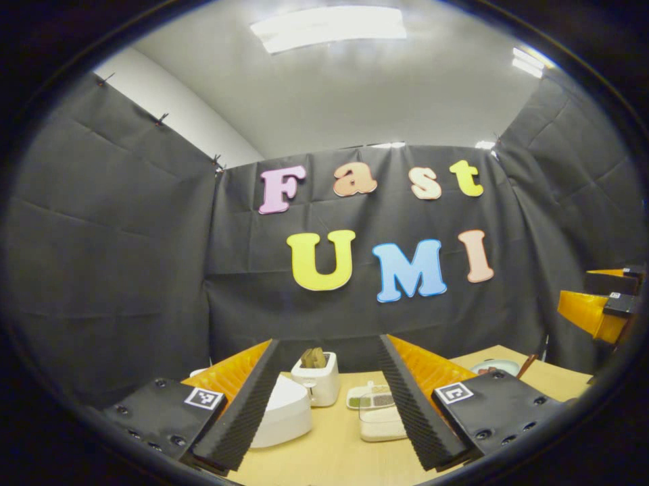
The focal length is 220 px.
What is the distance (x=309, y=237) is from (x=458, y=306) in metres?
0.741

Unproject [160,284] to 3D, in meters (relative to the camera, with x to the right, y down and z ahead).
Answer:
(-0.647, 0.183, 0.659)

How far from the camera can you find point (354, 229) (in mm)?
943

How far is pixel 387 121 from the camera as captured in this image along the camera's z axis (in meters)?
2.095

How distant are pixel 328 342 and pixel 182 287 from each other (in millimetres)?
675

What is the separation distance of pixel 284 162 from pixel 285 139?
1.740 meters

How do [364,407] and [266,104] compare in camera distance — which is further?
[266,104]

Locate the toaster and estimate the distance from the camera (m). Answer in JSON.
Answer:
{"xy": [316, 378], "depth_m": 0.494}

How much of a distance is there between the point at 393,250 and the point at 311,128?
2242 millimetres

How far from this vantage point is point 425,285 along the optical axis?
2.652 feet

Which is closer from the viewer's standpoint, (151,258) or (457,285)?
(151,258)

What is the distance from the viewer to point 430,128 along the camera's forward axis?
6.745ft

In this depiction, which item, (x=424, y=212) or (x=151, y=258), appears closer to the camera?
(x=151, y=258)

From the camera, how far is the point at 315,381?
1.617 ft

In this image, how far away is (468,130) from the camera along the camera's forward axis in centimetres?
189.0

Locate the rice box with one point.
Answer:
(380,422)

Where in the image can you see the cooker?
(285,412)

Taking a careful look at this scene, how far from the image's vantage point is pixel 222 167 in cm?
129.0

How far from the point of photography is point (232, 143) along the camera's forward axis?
2118 mm

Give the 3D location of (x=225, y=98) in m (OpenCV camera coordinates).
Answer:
(-1.097, -1.831, 1.701)
